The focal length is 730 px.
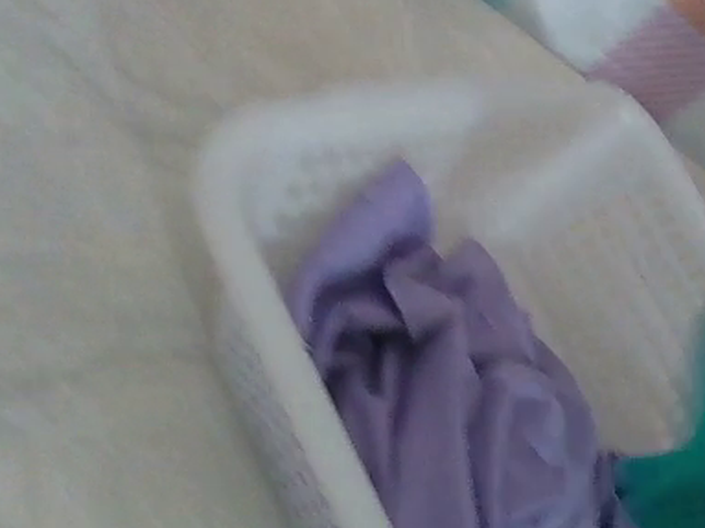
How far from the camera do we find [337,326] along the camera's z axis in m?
0.275

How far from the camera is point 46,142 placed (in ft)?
1.004

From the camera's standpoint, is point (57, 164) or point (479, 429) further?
point (57, 164)

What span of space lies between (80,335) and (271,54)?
19.1cm

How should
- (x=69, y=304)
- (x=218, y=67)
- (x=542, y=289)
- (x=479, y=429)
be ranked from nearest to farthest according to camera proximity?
(x=479, y=429), (x=69, y=304), (x=218, y=67), (x=542, y=289)

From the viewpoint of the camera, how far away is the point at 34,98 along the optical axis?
31.3 cm

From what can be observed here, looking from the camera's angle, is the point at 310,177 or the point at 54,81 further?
the point at 54,81

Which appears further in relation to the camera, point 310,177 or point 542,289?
point 542,289

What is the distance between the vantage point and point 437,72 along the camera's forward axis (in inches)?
18.39

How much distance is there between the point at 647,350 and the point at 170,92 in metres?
0.268

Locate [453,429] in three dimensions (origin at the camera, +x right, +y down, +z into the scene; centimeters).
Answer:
(3.6, 5.8, 25.0)

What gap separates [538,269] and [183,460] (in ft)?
0.761

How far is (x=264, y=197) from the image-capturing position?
246mm

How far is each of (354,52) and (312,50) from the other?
0.031 meters

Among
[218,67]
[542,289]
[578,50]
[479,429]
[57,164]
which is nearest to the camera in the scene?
[479,429]

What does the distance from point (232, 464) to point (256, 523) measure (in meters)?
0.024

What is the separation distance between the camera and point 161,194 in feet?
1.057

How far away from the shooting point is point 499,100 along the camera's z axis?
0.970ft

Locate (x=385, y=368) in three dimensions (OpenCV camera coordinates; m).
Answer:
(0.013, 0.041, 0.279)

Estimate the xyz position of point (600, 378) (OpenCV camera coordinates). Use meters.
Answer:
(0.138, 0.063, 0.388)

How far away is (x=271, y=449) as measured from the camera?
0.280 m

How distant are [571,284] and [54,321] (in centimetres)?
26.1

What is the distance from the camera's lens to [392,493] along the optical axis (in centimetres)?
24.6
